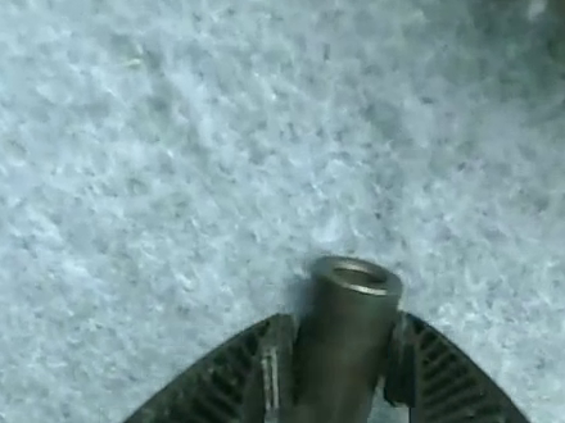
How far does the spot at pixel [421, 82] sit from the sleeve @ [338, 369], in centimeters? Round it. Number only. 6
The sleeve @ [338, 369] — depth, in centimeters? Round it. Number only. 11
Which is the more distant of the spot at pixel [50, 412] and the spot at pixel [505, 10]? spot at pixel [50, 412]
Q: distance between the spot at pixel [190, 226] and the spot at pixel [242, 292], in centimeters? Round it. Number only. 2
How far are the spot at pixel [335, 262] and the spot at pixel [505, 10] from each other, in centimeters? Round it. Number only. 6
